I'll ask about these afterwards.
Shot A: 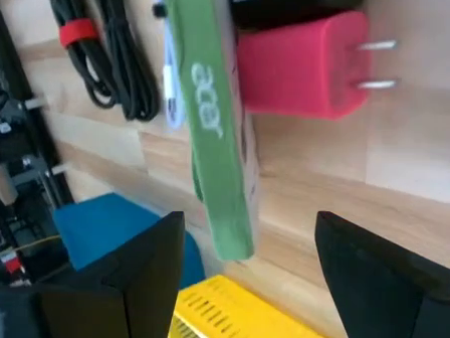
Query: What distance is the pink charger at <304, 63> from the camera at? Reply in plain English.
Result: The pink charger at <304, 63> is at a depth of 10.8 cm.
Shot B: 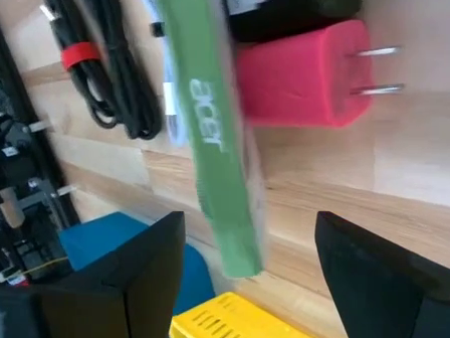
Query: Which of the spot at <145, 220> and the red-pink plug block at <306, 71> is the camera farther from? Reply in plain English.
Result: Comparing how far the spot at <145, 220> and the red-pink plug block at <306, 71> are from the camera, the farther is the spot at <145, 220>.
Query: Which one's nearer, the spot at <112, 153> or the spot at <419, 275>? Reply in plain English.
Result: Between the spot at <419, 275> and the spot at <112, 153>, the nearer to the camera turns out to be the spot at <419, 275>.
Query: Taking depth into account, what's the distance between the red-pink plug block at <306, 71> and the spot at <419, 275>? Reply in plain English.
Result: The real-world distance between the red-pink plug block at <306, 71> and the spot at <419, 275> is approximately 6.9 cm.
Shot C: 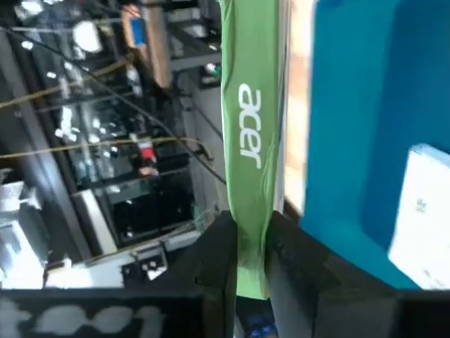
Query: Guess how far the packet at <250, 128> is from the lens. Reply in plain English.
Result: Seen from the camera, the packet at <250, 128> lies at a depth of 8.8 cm.
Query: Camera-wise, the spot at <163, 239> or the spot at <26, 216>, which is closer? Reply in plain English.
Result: From the camera's viewpoint, the closer of the spot at <163, 239> and the spot at <26, 216> is the spot at <26, 216>.
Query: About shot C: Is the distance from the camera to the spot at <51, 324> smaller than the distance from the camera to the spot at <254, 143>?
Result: Yes.
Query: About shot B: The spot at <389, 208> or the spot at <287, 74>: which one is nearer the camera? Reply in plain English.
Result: Between the spot at <389, 208> and the spot at <287, 74>, the one that comes first in depth is the spot at <287, 74>.
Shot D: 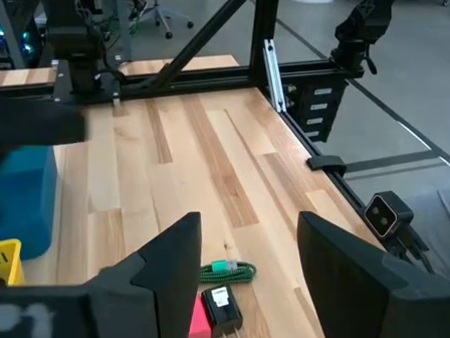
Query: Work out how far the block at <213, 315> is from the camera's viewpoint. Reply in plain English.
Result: The depth of the block at <213, 315> is 31.2 cm.
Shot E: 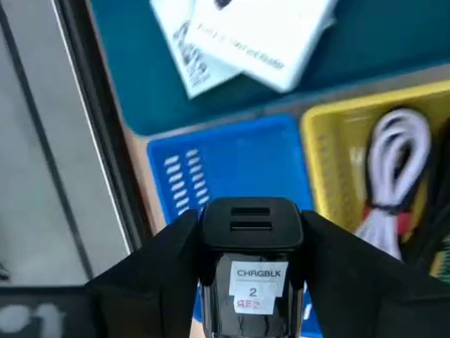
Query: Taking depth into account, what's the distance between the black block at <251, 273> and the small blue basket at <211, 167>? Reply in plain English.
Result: The black block at <251, 273> and the small blue basket at <211, 167> sit about 19.9 cm from each other.
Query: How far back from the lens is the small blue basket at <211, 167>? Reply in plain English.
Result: The small blue basket at <211, 167> lies at roughly 28.3 cm from the camera.
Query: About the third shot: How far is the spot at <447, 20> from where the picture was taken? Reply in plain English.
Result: The spot at <447, 20> appears at a camera distance of 21.6 cm.
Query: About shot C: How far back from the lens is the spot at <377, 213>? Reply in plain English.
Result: From where the picture was taken, the spot at <377, 213> is about 32.9 cm away.
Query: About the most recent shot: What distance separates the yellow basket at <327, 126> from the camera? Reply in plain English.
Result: The distance from the camera to the yellow basket at <327, 126> is 19.7 cm.
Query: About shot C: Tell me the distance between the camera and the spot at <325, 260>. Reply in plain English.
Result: From where the picture was taken, the spot at <325, 260> is about 7.0 cm away.
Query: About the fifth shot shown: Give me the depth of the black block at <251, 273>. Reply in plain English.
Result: From where the picture was taken, the black block at <251, 273> is about 8.7 cm away.
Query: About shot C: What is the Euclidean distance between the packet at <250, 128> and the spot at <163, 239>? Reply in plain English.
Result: The packet at <250, 128> and the spot at <163, 239> sit about 523.9 cm from each other.
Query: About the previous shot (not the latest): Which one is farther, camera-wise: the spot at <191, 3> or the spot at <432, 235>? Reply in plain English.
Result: Of the spot at <191, 3> and the spot at <432, 235>, the one sitting further away is the spot at <191, 3>.
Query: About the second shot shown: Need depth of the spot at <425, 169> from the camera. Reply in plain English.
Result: From the lens, the spot at <425, 169> is about 12.5 cm away.
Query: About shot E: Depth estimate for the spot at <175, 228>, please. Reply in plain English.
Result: Relative to the camera, the spot at <175, 228> sits at a depth of 9.0 cm.
